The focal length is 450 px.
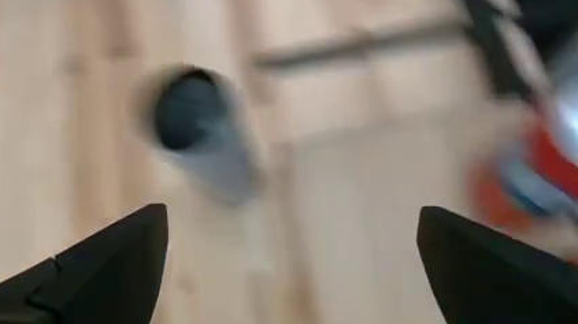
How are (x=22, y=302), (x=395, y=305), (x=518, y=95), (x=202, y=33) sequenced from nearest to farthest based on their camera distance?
(x=22, y=302)
(x=395, y=305)
(x=518, y=95)
(x=202, y=33)

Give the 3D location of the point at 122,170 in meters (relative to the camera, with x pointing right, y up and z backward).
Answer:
(-0.157, -0.008, -0.408)

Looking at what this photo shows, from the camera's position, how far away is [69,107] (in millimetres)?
430

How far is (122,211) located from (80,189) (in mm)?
49

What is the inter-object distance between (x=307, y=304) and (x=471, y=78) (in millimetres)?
253

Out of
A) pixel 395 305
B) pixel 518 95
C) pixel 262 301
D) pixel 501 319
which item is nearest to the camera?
pixel 501 319

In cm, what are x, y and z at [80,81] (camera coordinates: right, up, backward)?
(-21.4, 8.3, -43.8)

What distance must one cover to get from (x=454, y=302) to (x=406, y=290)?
242 mm

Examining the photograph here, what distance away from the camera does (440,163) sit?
351 mm

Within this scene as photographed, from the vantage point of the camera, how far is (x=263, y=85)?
1.407ft

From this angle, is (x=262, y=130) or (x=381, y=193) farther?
(x=262, y=130)

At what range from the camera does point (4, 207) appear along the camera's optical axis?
0.40 metres

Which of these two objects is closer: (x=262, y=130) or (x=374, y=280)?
(x=374, y=280)

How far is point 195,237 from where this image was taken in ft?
1.27

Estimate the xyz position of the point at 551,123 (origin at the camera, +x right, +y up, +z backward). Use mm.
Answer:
(131, 19, -232)

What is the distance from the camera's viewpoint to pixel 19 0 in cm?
47.2

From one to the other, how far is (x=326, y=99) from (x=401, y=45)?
0.09 meters

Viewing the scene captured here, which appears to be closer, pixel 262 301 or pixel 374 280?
pixel 374 280

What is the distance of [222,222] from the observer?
15.36 inches

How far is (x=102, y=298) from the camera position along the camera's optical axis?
70 mm

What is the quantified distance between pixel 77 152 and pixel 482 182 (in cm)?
35.4

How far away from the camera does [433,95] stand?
16.51 inches

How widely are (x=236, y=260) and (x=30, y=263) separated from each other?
18.7 centimetres
